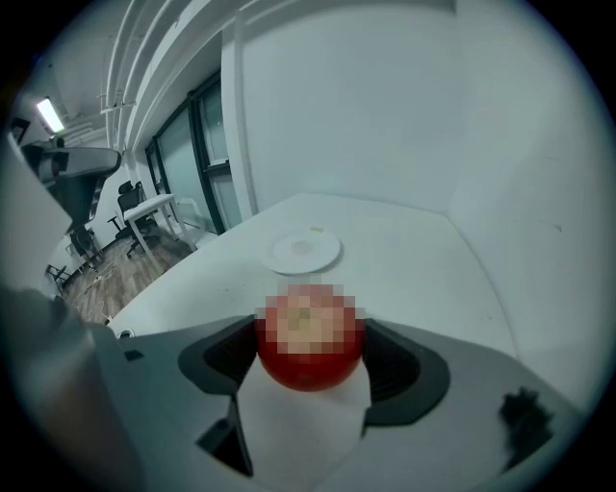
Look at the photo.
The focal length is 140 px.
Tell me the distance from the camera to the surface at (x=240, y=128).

Looks like 0.567 m.

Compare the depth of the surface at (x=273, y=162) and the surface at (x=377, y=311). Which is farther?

The farther one is the surface at (x=273, y=162).

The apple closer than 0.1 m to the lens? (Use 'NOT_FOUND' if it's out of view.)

Yes.

